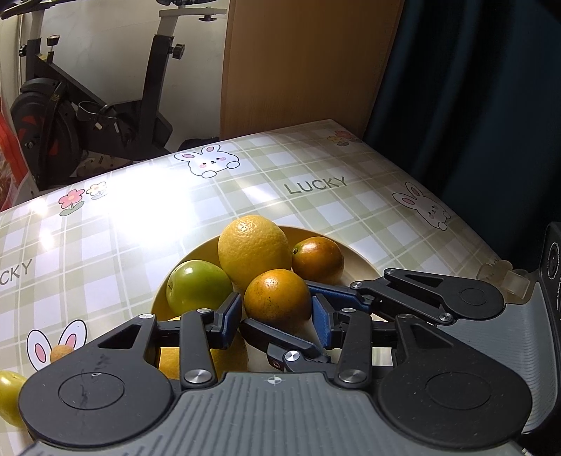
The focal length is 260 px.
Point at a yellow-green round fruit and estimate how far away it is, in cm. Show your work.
Position in the image: (252, 244)
Endpoints: (220, 264), (285, 234)
Size in pixels = √((285 − 220)² + (264 − 234)²) = 72 px
Actual size ≈ 5.3 cm
Distance from the camera = focal length × actual size / size in pixels = 260 × 5.3 / 72 = 19.1 cm
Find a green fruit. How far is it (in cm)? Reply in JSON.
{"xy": [197, 284], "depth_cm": 16.9}
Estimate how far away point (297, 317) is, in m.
0.143
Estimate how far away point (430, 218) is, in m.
0.327
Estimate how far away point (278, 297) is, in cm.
14.1
